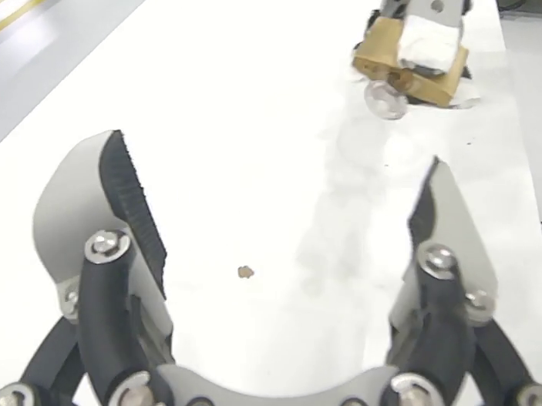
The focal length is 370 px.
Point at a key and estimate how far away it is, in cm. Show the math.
Pixel: (383, 98)
Edge pixels: (366, 87), (403, 116)
Span in the image = sqrt((403 - 366)^2 + (116 - 87)^2) = 47 px
Real span ≈ 2.0 cm
Depth = focal length * real span / span in the image = 370 * 2.0 / 47 = 15.7 cm
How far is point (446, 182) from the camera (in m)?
0.12
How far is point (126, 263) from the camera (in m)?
0.08
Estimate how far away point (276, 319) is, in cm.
28.2
